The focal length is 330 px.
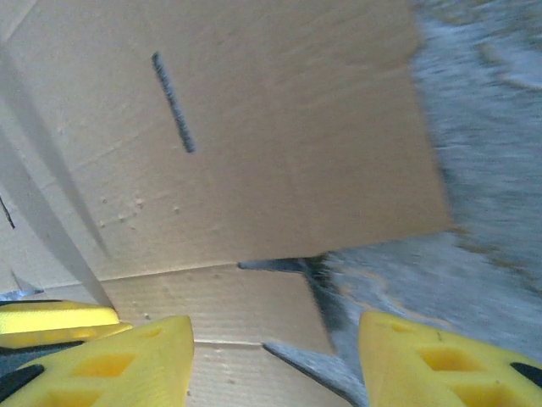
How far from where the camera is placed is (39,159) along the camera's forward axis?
0.652 feet

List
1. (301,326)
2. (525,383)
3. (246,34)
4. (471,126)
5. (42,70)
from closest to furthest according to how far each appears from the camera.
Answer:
(525,383) < (471,126) < (246,34) < (301,326) < (42,70)

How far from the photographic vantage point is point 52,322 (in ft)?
0.606

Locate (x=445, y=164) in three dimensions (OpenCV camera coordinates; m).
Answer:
(0.048, -0.011, 0.091)

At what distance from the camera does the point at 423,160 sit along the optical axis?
0.306ft

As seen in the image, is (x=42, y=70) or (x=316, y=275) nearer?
(x=316, y=275)

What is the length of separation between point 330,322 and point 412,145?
7.3 cm

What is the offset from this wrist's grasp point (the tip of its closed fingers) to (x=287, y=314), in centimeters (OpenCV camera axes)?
(0.5, 1.0, 4.3)

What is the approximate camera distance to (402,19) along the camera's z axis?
0.280ft

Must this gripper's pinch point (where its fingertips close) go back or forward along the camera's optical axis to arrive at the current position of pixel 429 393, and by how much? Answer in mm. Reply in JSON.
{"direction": "back", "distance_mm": 38}

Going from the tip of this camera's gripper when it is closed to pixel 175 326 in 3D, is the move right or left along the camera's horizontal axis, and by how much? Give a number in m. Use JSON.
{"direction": "left", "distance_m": 0.025}

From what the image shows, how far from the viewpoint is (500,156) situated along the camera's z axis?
0.084 m

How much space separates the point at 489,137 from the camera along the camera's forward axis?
8.4cm

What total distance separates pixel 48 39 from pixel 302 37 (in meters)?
0.136

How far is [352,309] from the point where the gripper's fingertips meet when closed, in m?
0.039

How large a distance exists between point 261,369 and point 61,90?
17.1 cm

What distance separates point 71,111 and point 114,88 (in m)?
0.039

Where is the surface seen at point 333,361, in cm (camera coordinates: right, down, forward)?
(2.5, 6.3, 13.2)

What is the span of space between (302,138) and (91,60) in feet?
0.359

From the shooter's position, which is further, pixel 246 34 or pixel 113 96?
pixel 113 96

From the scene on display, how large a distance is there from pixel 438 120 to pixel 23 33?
0.659ft

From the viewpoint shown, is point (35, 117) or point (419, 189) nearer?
point (419, 189)

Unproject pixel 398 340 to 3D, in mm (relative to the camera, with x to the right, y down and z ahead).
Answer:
(28, 30, 73)

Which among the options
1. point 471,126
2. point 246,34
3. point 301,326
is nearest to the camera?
point 471,126

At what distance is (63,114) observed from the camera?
0.567ft

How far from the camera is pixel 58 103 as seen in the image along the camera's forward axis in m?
0.172

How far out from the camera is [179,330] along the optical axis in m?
0.083
